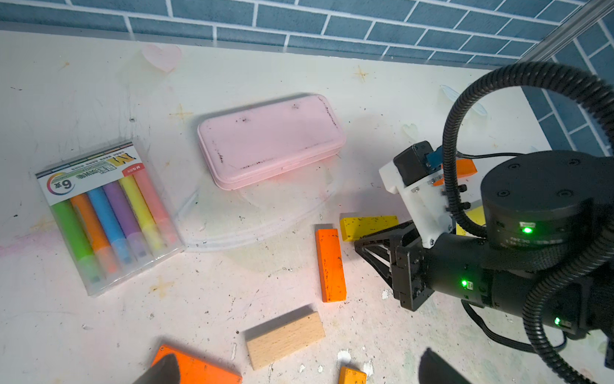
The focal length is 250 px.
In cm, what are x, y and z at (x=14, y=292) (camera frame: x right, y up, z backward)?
(-27.9, -8.9, -22.0)

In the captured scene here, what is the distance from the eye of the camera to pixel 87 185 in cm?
26.0

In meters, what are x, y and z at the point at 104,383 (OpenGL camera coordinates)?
(-0.193, -0.170, -0.216)

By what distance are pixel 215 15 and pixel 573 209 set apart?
0.434m

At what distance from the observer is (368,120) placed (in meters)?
0.449

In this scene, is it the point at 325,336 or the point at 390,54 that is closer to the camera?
the point at 325,336

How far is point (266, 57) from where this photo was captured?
1.389 feet

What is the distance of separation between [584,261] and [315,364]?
0.840 feet

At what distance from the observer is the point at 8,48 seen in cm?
30.1

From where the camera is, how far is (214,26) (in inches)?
15.22

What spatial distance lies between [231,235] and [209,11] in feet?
0.969

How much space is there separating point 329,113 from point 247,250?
8.82 inches

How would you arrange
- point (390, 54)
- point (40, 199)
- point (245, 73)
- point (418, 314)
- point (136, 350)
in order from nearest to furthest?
point (136, 350) → point (40, 199) → point (418, 314) → point (245, 73) → point (390, 54)

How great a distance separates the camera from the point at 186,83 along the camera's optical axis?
36.1 centimetres

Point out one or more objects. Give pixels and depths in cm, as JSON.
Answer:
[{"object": "tan block", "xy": [285, 339], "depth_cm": 26.8}]

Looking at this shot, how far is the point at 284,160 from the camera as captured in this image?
0.329 m

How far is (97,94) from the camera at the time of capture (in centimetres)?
31.6

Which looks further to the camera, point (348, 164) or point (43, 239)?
point (348, 164)
